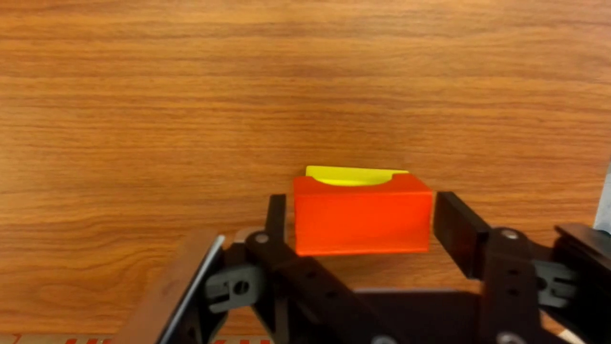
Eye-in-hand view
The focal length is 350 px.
the red block width across (metres): 0.030
length estimate for the red block (metres): 0.060
